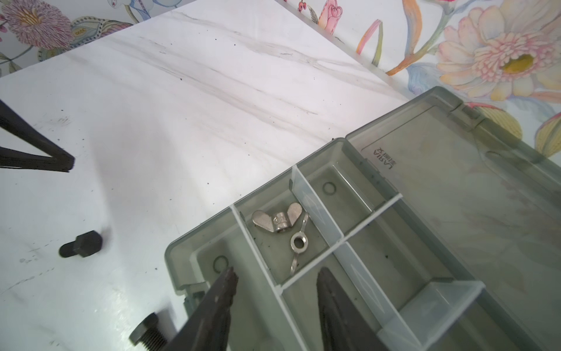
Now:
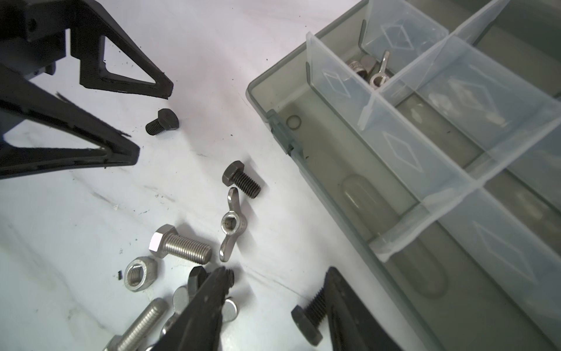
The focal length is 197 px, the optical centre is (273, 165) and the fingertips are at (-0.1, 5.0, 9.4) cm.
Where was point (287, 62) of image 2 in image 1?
[211, 223]
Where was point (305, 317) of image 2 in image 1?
out of view
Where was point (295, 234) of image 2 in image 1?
out of view
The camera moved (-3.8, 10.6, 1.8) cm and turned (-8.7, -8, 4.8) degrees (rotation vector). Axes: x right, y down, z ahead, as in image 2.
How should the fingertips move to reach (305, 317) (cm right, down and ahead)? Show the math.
Same point in image 1: out of view, so can't triangulate
Estimated depth ≈ 13.4 cm
Right of the camera ≈ 2.2 cm
Down from the camera ≈ 9.7 cm
Offset = (right, down, depth) - fingertips = (2.2, 9.7, 13.4) - (-0.1, 5.0, 9.4) = (2.3, 4.7, 4.0) cm
If I closed now, would that point be between the fingertips? no
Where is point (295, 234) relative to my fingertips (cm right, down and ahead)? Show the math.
Same point in image 1: out of view, so can't triangulate
Estimated depth ≈ 16.9 cm
Right of the camera ≈ 1.9 cm
Down from the camera ≈ 5.6 cm
Offset = (right, down, depth) - fingertips = (1.9, 5.6, 16.9) - (-0.1, 5.0, 9.4) = (2.0, 0.6, 7.5) cm
If I closed now, would that point be between the fingertips? no
